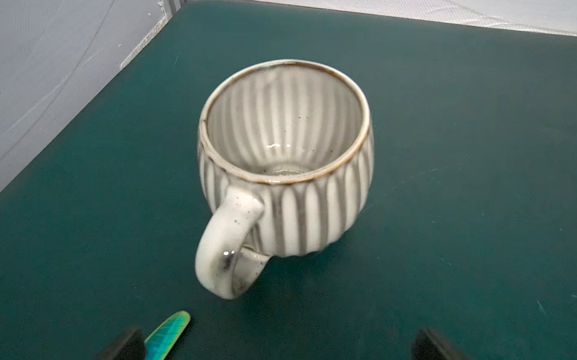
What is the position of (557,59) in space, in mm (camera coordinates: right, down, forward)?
(276, -116, 297)

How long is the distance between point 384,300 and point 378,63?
0.774 feet

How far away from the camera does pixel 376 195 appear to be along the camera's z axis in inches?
7.83

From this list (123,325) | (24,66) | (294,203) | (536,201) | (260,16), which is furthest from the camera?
(260,16)

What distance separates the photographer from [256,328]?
147 mm

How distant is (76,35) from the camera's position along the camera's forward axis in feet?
1.00

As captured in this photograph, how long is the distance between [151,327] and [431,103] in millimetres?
272

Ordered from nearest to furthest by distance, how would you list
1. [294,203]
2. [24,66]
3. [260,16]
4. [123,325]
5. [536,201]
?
[294,203]
[123,325]
[536,201]
[24,66]
[260,16]

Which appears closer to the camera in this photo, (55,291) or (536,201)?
(55,291)

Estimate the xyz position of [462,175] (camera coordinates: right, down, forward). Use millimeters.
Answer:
(128, -3, 208)

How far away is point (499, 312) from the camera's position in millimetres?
149

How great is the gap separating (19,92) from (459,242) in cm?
38.9

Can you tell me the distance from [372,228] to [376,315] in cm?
5.2

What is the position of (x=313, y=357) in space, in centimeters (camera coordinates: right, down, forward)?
(1.3, 8.5, 13.9)

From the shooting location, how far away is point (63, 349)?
14.4cm

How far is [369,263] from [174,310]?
117 millimetres

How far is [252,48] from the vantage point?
1.081 feet

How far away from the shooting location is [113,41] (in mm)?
351

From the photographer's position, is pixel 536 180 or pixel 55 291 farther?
pixel 536 180

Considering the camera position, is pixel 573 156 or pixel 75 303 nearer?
pixel 75 303

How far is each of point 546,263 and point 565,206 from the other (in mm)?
52

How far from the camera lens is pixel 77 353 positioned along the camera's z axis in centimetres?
14.3

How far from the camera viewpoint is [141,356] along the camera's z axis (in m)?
0.09
